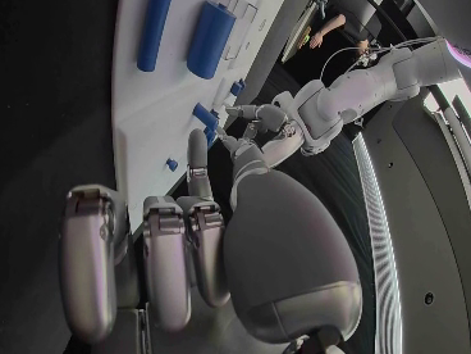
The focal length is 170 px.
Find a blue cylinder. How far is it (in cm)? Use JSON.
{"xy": [215, 25], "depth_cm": 13.3}
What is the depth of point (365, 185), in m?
2.176
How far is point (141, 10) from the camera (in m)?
0.085
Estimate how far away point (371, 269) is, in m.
1.431
